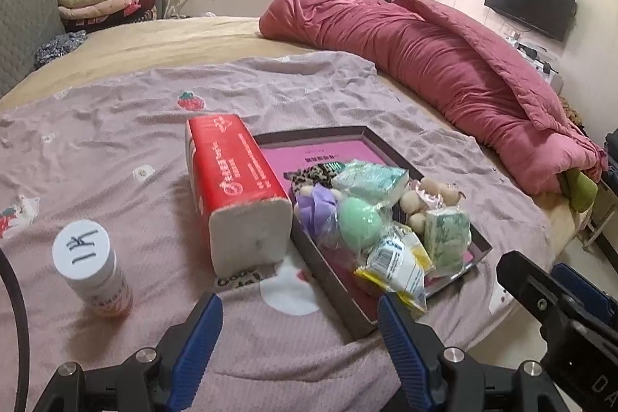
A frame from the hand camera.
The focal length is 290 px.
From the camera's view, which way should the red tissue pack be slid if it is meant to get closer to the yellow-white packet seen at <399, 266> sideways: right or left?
Right
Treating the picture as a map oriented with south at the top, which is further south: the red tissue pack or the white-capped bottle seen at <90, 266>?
The red tissue pack
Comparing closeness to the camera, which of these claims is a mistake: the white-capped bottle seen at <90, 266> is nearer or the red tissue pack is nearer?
The red tissue pack is nearer
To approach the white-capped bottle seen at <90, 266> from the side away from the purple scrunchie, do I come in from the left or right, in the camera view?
Left
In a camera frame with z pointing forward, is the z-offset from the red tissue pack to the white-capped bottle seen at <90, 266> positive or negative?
Negative
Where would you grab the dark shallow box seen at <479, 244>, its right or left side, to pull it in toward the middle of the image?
Left
